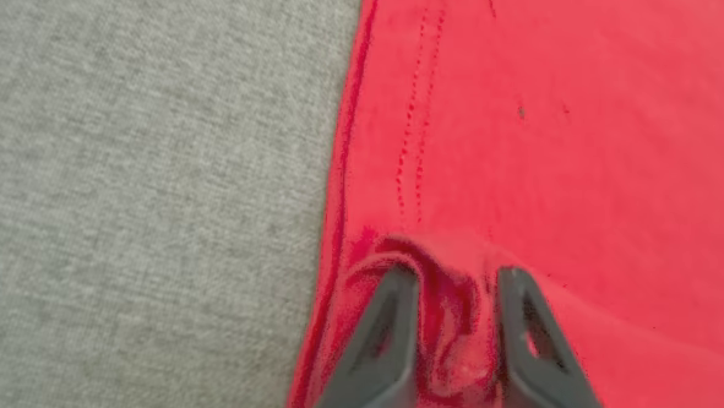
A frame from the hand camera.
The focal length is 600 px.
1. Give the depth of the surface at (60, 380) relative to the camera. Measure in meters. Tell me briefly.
Measured from the camera, the surface at (60, 380) is 0.099 meters away.
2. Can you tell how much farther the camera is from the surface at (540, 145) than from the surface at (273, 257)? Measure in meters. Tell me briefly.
The depth of the surface at (540, 145) exceeds that of the surface at (273, 257) by 0.040 meters.
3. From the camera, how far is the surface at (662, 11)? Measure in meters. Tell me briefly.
The distance from the camera to the surface at (662, 11) is 0.202 meters.
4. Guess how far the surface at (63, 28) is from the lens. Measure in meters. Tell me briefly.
The surface at (63, 28) sits 0.120 meters from the camera.
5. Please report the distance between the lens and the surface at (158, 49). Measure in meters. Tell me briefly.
Seen from the camera, the surface at (158, 49) lies at a depth of 0.125 meters.
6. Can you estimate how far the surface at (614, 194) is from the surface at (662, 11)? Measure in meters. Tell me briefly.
Measured in 3D, the distance from the surface at (662, 11) to the surface at (614, 194) is 0.084 meters.
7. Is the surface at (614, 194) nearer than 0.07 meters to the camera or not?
No
